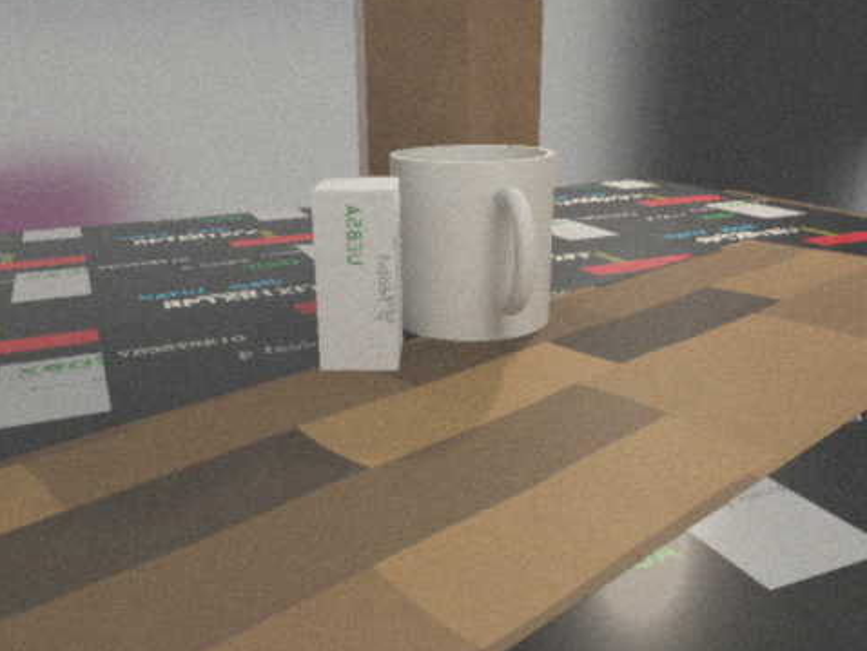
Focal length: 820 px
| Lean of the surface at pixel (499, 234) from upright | 0 degrees |
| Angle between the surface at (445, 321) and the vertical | 0 degrees |
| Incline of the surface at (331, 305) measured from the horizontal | 90 degrees |
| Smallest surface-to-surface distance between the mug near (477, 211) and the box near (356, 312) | 1.5 centimetres |
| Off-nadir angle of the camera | 72 degrees |
